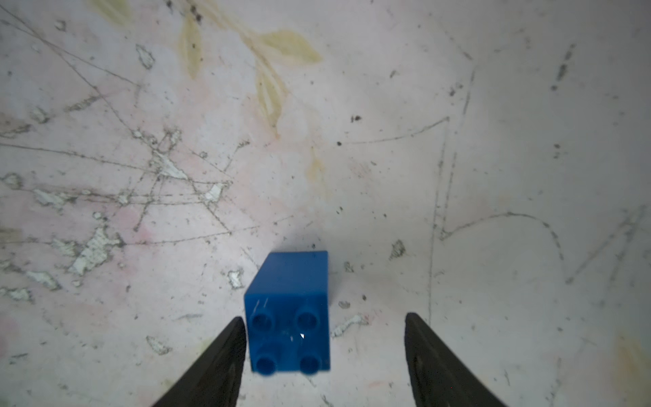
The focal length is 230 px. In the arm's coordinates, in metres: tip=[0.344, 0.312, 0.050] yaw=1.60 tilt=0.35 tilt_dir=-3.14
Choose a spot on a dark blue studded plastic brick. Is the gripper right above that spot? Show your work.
Dark blue studded plastic brick: at (285, 295)
Going straight down, the gripper lands at: (324, 329)
Error right in the picture ~ -0.014 m
Error up in the picture ~ 0.018 m
Picture right, in the arm's axes = (cos(yaw), sin(yaw)) = (cos(1.60), sin(1.60)) = (-0.029, 1.000)
Picture up, in the arm's axes = (-sin(yaw), cos(yaw)) = (-1.000, -0.029)
Move = error right * picture right + error up * picture up = -0.014 * (-0.029, 1.000) + 0.018 * (-1.000, -0.029) = (-0.018, -0.015) m
New position = tip + move = (0.344, 0.312) + (-0.018, -0.015) = (0.326, 0.297) m
Length of the move = sqrt((-0.018)**2 + (-0.015)**2) = 0.023 m
Lined up (within 0.02 m)? 0.023 >= 0.02, so no
